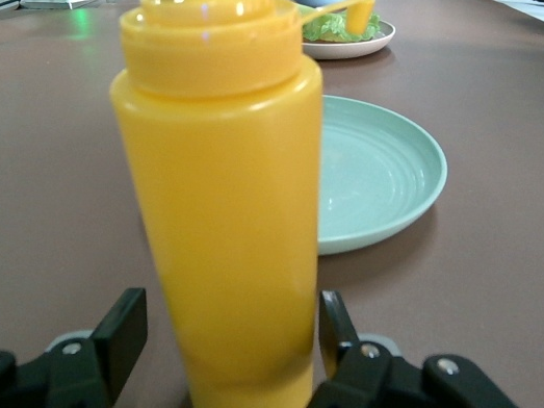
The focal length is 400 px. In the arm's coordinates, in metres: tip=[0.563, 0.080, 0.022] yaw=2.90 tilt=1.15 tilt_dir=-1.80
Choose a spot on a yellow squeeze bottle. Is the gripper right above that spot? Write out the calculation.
Yellow squeeze bottle: pixel (215, 96)
Where the gripper would land: (240, 349)
Offset right in the image ~ 0.007 m, ignoring height (the point only appears left of the landing spot because of the viewpoint)
Offset up in the image ~ -0.041 m, ignoring height (the point only appears above the landing spot because of the viewpoint)
Image right, in the arm's axes = (cos(yaw), sin(yaw)) = (cos(2.90), sin(2.90)) = (-0.971, 0.239)
Image up, in the arm's axes = (-sin(yaw), cos(yaw)) = (-0.239, -0.971)
Move = offset right * image right + offset up * image up = 0.007 * (-0.971, 0.239) + (-0.041) * (-0.239, -0.971) = (0.003, 0.041) m
Goal = tip + move = (0.563, 0.080) + (0.003, 0.041) = (0.566, 0.121) m
Length of the move = sqrt(0.003**2 + 0.041**2) = 0.041 m
Lined up (within 0.02 m)? 0.041 >= 0.02, so no
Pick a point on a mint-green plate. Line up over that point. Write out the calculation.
Mint-green plate: pixel (382, 163)
Where the gripper would land: (240, 349)
Offset right in the image ~ 0.101 m
Offset up in the image ~ 0.139 m
Image right, in the arm's axes = (cos(yaw), sin(yaw)) = (cos(2.90), sin(2.90)) = (-0.971, 0.239)
Image up, in the arm's axes = (-sin(yaw), cos(yaw)) = (-0.239, -0.971)
Move = offset right * image right + offset up * image up = 0.101 * (-0.971, 0.239) + 0.139 * (-0.239, -0.971) = (-0.131, -0.111) m
Goal = tip + move = (0.563, 0.080) + (-0.131, -0.111) = (0.432, -0.031) m
Length of the move = sqrt((-0.131)**2 + (-0.111)**2) = 0.172 m
Lined up before the move (within 0.02 m)? 0.172 >= 0.02, so no
